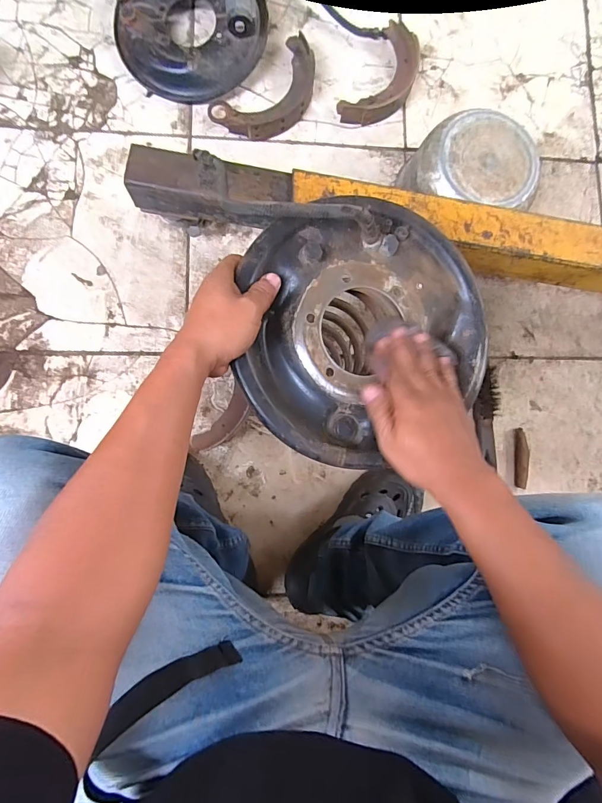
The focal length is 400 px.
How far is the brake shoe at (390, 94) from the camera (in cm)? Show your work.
Opposite edges: (404, 24), (342, 123)
Real span across the view ≈ 22.0 cm
Apparent span = √((404 − 342)² + (123 − 24)²) = 117 px
Depth = focal length × real span / apparent span = 400 × 22.0 / 117 = 75.2 cm
